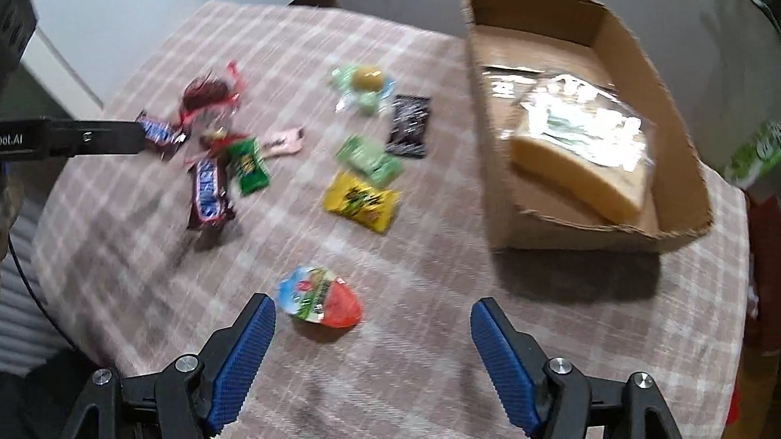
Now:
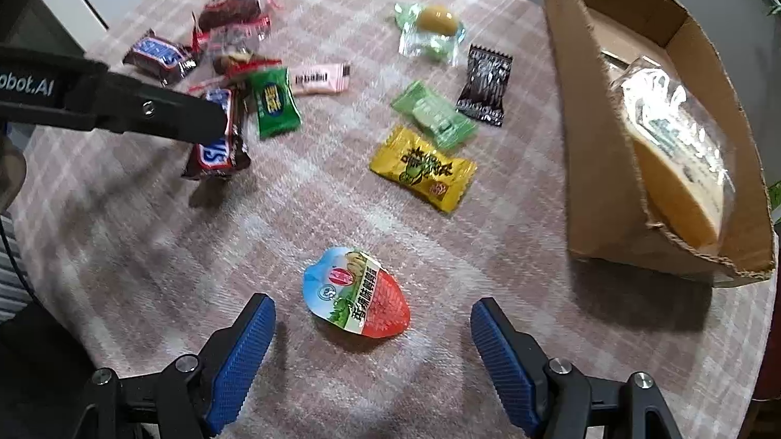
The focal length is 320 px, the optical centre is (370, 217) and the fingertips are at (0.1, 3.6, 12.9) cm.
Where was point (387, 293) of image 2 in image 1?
[340, 295]
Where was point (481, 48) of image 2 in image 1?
[403, 96]
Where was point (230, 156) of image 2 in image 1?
[221, 211]
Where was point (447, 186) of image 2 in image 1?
[379, 212]
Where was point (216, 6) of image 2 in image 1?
[194, 90]
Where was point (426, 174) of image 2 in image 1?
[362, 206]
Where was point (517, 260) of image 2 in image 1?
[445, 260]
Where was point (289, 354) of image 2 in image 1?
[277, 350]
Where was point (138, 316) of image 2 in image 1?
[163, 340]
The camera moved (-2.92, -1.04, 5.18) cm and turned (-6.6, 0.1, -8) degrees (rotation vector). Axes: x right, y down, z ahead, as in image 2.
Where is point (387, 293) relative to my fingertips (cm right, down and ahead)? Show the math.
In image 1: (340, 295)
Lens distortion: small
Without the rotation = (340, 295) rotated by (6.6, -0.1, 8) degrees = (332, 252)
Parallax in x = 332 - 387 = -55 px
Pixels from centre = 332 - 370 = -38 px
Depth = (focal length * move right - pixels from centre * move ahead) / parallax = (320 * (-2.92) - (-38) * 5.18) / (-55) = (-934.4 - (-196.84)) / (-55) = -737.56 / (-55) = 13.4 cm
Right of the camera = (x - centre x) * depth / focal length = (387 - 370) * 13.4 / 320 = 0.7 cm
Down from the camera = (y - centre y) * depth / focal length = (293 - 217) * 13.4 / 320 = 3.2 cm
Offset = (right, down, depth) - fingertips = (0.7, 3.2, 13.4) - (0.1, 3.6, 12.9) = (0.6, -0.4, 0.5) cm
Between the fingers? maybe
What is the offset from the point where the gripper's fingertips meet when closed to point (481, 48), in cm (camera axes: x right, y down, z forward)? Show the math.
In image 1: (403, 96)
Lens distortion: too large to triangulate
Depth ~ 17.0 cm
Right of the camera ~ 6.9 cm
Down from the camera ~ -10.4 cm
Offset = (right, down, depth) - fingertips = (6.9, -10.4, 17.0) - (0.1, 3.6, 12.9) = (6.8, -14.0, 4.1) cm
Between the fingers? no
